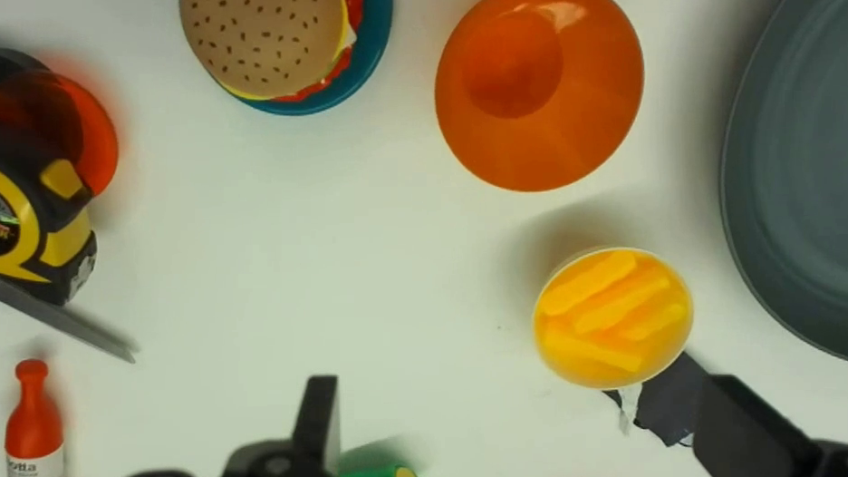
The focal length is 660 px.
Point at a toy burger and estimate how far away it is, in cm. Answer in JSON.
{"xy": [288, 39], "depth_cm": 26.7}
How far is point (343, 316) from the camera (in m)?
0.39
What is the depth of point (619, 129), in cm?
25.7
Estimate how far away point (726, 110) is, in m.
0.33
